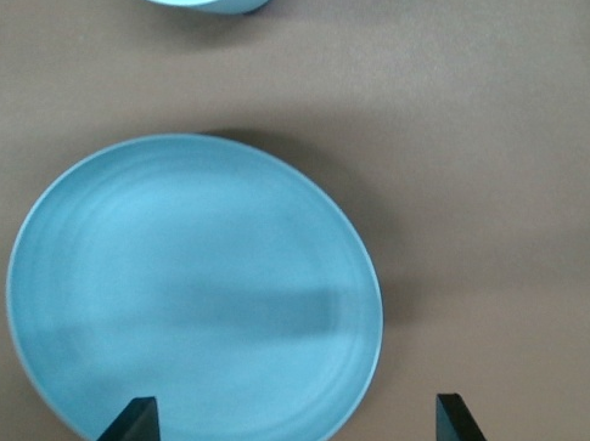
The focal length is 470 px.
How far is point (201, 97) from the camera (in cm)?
24.2
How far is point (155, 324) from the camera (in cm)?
27.2
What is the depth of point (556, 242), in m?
0.26
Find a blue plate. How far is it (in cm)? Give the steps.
Position in the image: (185, 271)
Endpoints: (22, 228), (369, 382)
Apparent span = sqrt((369 - 22)^2 + (382 - 228)^2) = 380 px
Physical span: about 20.3 cm
Depth = focal length * physical span / apparent span = 470 * 20.3 / 380 = 25.1 cm
